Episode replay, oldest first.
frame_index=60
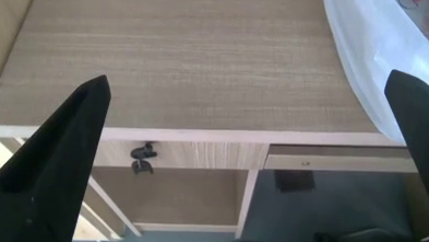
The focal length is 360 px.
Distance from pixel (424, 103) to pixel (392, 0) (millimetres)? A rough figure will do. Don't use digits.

two hundred forty-nine millimetres

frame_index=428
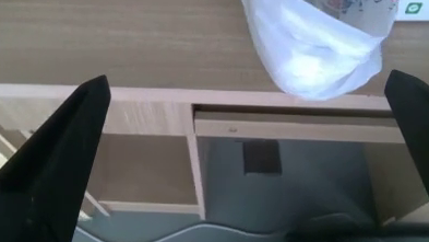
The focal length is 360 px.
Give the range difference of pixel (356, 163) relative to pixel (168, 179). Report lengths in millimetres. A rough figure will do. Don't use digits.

one hundred fifty-six millimetres

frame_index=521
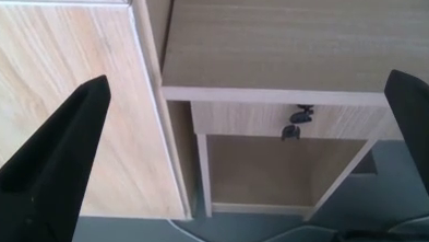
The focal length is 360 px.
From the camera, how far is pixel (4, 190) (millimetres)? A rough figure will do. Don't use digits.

eighty-three millimetres

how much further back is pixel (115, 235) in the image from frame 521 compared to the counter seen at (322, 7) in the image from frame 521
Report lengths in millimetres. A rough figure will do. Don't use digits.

five hundred fifty-six millimetres

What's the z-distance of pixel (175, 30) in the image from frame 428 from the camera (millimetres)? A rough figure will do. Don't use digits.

four hundred fifty-eight millimetres

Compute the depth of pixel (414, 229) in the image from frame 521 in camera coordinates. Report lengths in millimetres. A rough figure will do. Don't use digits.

one thousand forty-two millimetres

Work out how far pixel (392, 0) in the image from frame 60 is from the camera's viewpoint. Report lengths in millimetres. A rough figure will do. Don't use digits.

three hundred thirteen millimetres

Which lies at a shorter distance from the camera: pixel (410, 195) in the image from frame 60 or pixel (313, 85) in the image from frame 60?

pixel (313, 85) in the image from frame 60

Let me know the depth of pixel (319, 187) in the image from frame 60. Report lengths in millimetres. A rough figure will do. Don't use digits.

one thousand one hundred five millimetres

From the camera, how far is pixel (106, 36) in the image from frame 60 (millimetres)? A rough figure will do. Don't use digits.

four hundred forty-three millimetres

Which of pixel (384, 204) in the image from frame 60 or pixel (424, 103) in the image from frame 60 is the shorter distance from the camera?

pixel (424, 103) in the image from frame 60

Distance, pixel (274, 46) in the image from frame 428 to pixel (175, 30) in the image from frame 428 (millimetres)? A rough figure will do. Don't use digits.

one hundred fifty-four millimetres

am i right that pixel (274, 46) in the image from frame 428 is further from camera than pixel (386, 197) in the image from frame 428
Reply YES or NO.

NO

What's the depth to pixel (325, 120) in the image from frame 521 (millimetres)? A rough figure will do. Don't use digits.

four hundred eighty-seven millimetres

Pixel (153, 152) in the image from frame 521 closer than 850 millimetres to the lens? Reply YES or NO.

YES

